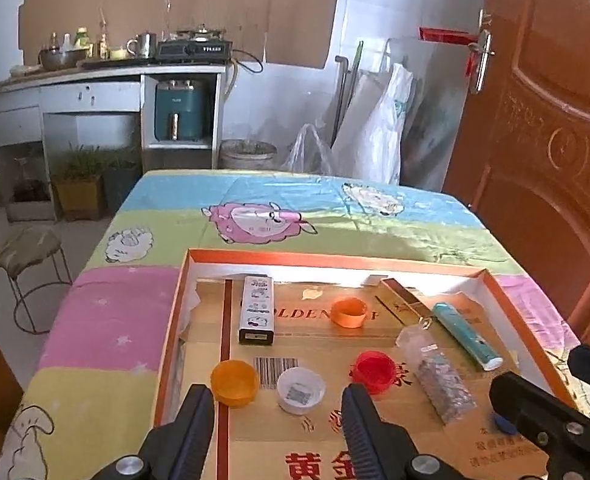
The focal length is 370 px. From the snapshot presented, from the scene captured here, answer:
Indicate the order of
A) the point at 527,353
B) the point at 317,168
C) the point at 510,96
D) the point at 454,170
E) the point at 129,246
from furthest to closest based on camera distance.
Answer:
the point at 317,168
the point at 454,170
the point at 510,96
the point at 129,246
the point at 527,353

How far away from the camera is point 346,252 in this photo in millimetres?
404

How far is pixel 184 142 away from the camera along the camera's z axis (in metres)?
1.618

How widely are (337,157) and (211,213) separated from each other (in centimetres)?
121.8

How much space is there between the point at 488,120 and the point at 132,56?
1.684 metres

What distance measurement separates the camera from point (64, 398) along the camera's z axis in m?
0.195

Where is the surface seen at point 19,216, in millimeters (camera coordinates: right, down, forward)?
(-1447, -188, 1584)

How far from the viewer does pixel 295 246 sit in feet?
1.318

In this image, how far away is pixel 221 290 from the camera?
316 mm

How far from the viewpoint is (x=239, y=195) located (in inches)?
20.01

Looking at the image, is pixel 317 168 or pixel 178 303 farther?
pixel 317 168

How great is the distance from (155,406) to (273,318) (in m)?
0.131

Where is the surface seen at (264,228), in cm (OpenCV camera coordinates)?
(-3.5, -1.4, 43.2)

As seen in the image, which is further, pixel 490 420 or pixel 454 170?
pixel 454 170

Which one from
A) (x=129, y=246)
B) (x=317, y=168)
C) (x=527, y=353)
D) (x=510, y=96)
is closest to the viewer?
(x=527, y=353)

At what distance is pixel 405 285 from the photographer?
13.82 inches

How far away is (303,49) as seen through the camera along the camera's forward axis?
1848 mm

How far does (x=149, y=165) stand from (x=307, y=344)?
5.198 feet

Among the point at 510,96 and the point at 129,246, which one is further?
the point at 510,96

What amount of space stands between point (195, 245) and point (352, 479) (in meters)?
0.277

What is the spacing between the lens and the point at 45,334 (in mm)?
1011

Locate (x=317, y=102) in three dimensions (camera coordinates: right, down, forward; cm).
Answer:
(13.0, -77.2, 199.5)

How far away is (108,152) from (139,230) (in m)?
1.595
